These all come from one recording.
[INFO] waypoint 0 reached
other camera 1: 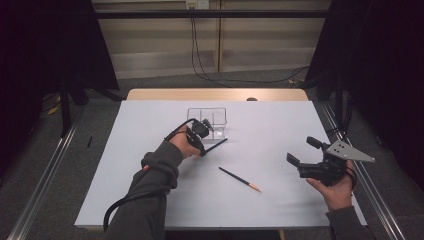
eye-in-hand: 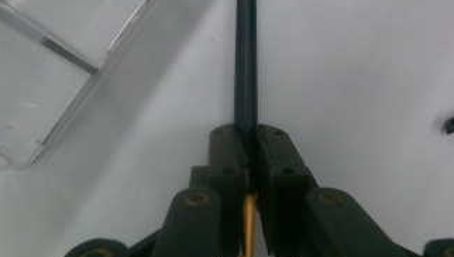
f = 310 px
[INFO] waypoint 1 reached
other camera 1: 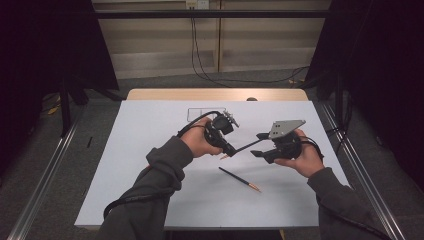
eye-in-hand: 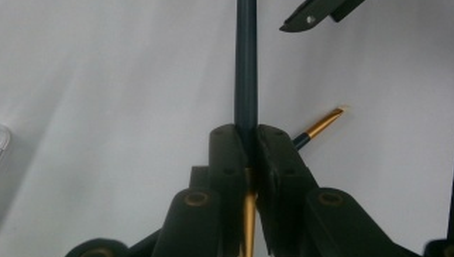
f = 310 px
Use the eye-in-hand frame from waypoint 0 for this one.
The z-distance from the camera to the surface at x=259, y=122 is 0.105 m.
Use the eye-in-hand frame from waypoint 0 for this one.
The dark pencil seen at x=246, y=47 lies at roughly 0.106 m from the camera.
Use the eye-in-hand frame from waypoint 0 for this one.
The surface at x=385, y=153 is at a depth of 0.115 m.
